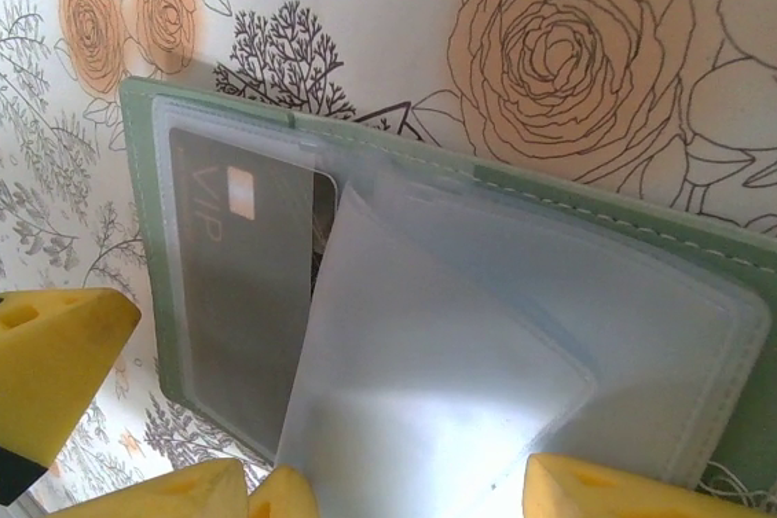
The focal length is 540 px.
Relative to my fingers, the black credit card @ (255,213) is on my left.
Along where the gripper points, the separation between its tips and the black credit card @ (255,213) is 4.7 centimetres.
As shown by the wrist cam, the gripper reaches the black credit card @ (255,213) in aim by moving up.
